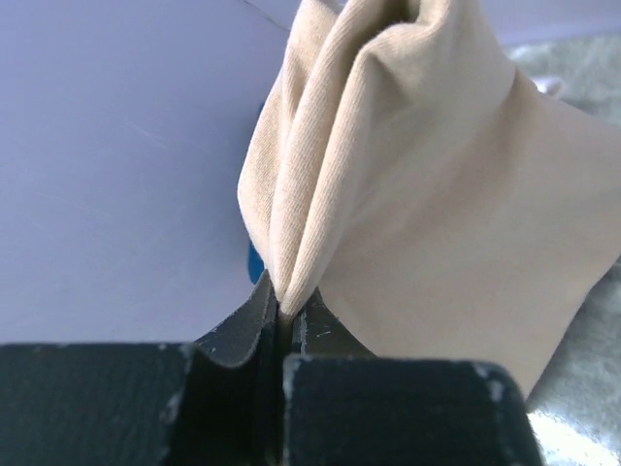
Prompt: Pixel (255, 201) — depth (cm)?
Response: 12.3 centimetres

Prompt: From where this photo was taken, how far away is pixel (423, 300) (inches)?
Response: 6.9 inches

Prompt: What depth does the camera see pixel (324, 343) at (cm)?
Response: 7.9 centimetres

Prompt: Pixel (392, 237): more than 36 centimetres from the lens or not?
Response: no

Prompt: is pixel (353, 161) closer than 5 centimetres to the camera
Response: no

